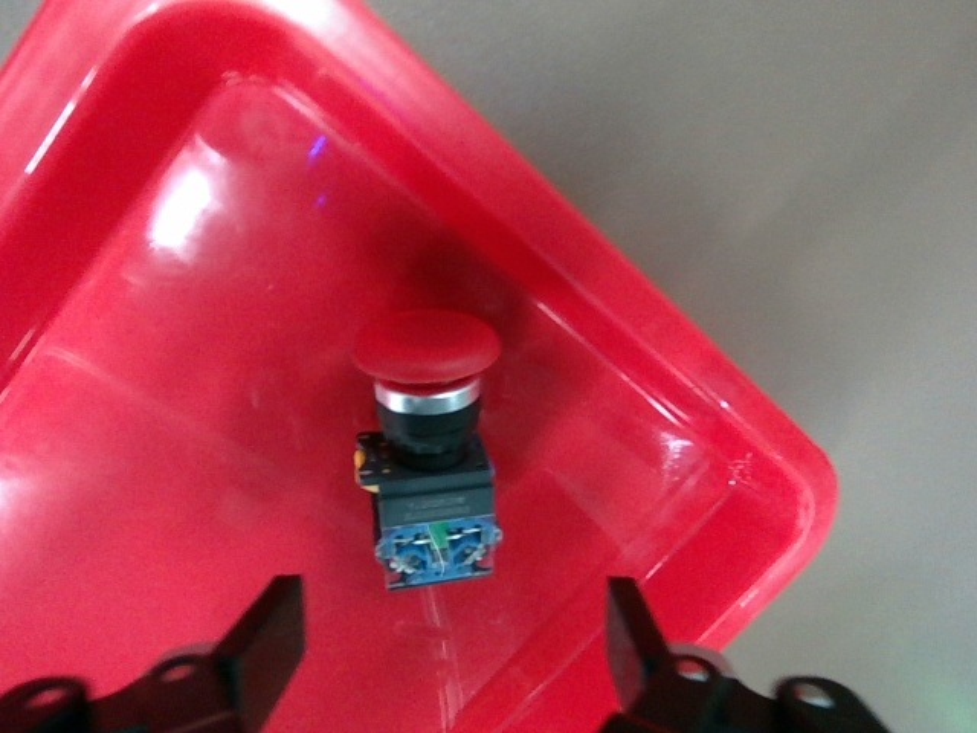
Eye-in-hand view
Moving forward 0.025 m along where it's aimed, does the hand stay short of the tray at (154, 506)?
no
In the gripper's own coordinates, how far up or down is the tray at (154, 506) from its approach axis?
up 0.021 m
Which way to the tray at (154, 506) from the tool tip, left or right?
left
